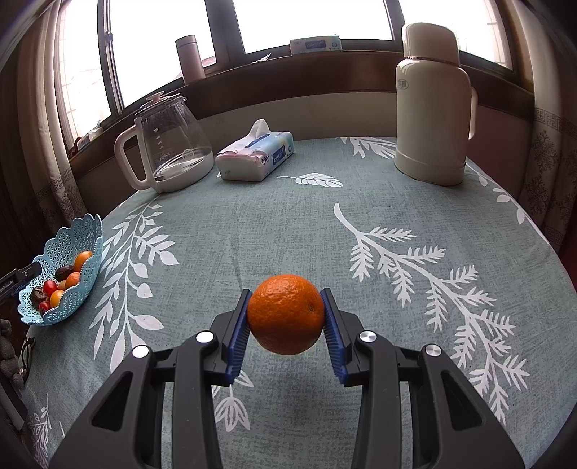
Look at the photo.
Checking the tissue pack @ (245, 160) against the orange @ (285, 313), the one with less depth is the orange.
For the orange @ (285, 313), the width is 0.035 meters.
